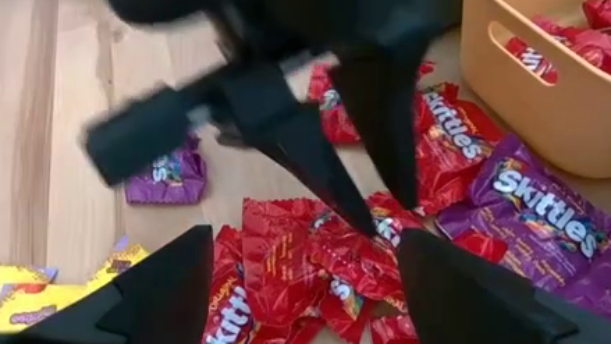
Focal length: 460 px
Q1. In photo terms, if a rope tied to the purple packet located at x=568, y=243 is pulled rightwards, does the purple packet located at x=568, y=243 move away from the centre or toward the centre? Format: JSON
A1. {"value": "away from the centre"}

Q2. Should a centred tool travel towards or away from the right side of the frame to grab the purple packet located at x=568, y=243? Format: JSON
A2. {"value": "towards"}

